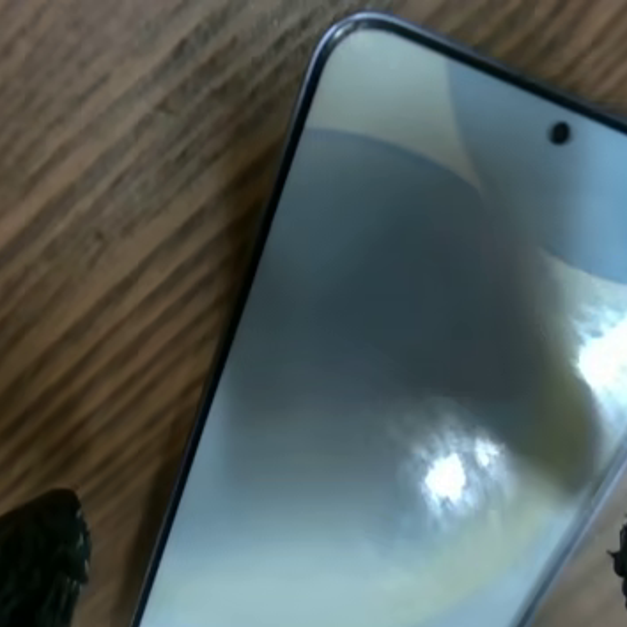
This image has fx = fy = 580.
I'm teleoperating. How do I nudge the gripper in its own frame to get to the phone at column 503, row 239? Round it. 0.02 meters to the right; 0.04 meters up; 0.02 meters forward
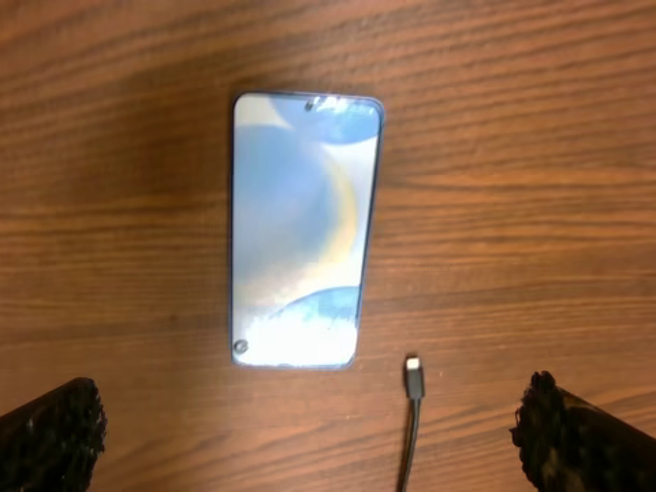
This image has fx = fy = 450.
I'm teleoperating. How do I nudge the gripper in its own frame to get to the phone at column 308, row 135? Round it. 0.01 meters to the left; 0.02 meters up; 0.15 meters forward
